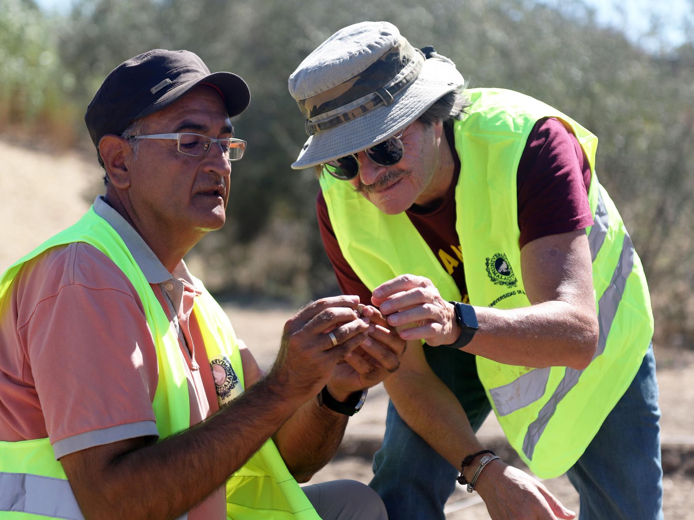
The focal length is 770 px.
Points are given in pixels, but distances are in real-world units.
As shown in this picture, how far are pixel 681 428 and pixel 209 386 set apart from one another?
158 inches

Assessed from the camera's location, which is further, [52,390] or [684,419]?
[684,419]

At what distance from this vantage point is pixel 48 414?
2053 millimetres

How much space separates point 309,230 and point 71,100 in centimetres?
1164

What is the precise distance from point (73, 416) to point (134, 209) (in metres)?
0.82

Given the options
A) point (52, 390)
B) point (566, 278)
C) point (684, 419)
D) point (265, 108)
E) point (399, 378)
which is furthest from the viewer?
point (265, 108)

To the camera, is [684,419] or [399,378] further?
[684,419]

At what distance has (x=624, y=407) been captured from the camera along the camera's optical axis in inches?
120

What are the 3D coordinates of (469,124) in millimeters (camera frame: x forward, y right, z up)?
(2995, 478, 529)

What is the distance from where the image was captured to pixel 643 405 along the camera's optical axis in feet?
9.98

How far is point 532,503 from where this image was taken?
2.69 meters

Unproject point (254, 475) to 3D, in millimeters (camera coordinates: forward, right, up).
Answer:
(2884, -348, -810)

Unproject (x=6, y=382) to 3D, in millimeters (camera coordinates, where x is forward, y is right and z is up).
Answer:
(2173, -955, -346)

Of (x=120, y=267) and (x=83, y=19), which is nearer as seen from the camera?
(x=120, y=267)

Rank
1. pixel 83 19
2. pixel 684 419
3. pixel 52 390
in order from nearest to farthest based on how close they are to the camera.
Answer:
pixel 52 390 < pixel 684 419 < pixel 83 19

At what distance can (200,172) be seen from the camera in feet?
8.82

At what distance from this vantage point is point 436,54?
10.8ft

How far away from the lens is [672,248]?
8340 millimetres

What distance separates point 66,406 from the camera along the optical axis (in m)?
2.03

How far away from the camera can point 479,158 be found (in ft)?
9.62

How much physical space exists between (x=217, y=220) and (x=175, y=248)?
0.18 m

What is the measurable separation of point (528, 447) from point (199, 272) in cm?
988

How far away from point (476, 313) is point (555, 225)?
462mm
